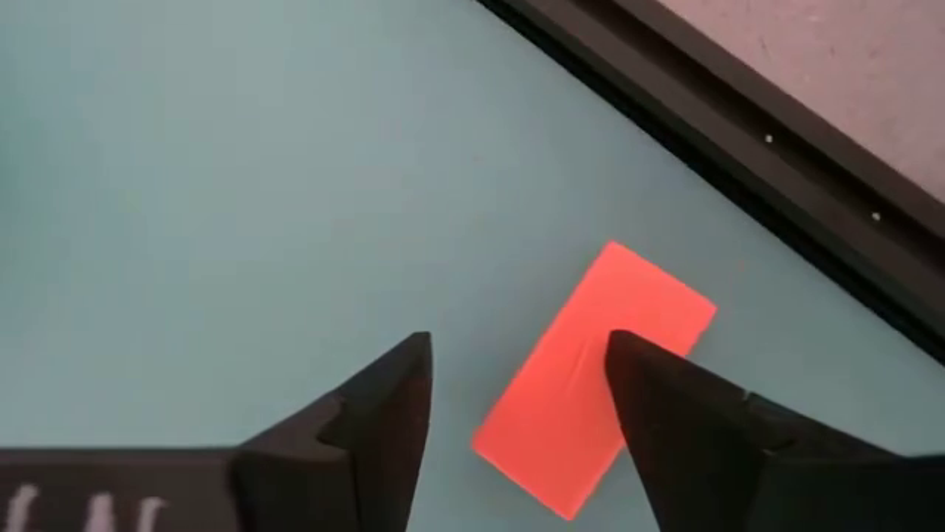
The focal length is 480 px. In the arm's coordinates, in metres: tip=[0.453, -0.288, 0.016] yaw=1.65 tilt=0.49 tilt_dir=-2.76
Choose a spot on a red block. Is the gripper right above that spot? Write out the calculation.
Red block: pixel (597, 379)
Spot straight below the gripper: (524, 346)
Error right in the picture ≈ 0.017 m
Error up in the picture ≈ -0.006 m
Picture right, in the arm's axes = (cos(yaw), sin(yaw)) = (cos(1.65), sin(1.65)) = (-0.079, 0.997)
Picture up, in the arm's axes = (-sin(yaw), cos(yaw)) = (-0.997, -0.079)
Move = error right × picture right + error up × picture up = 0.017 × (-0.079, 0.997) + (-0.006) × (-0.997, -0.079) = (0.005, 0.017) m
Goal = tip + move = (0.453, -0.288) + (0.005, 0.017) = (0.458, -0.271) m
Length of the move = √(0.005² + 0.017²) = 0.018 m
Lined up (within 0.02 m)? 0.018 < 0.02, so yes
